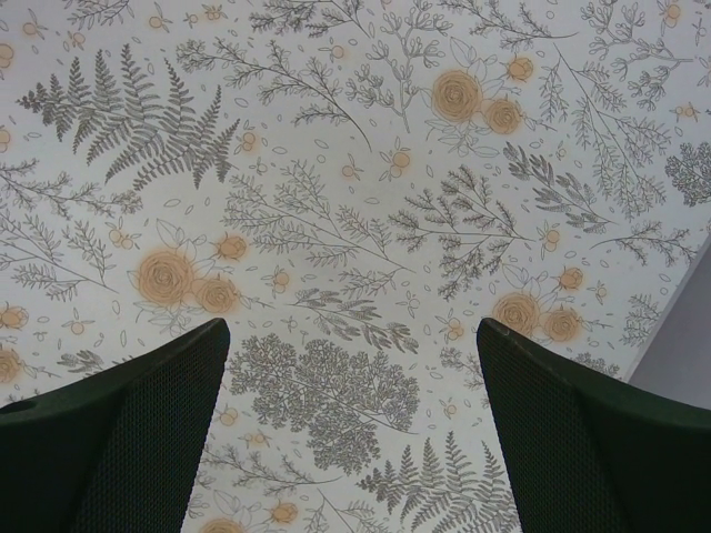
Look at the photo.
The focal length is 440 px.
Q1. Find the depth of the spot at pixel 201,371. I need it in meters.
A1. I'd estimate 0.123 meters.

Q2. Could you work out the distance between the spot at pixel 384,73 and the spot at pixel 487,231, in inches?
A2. About 5.8 inches apart.

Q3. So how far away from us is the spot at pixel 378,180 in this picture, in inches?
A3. 13.4 inches, roughly.

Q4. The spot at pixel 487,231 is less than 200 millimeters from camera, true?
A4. No.

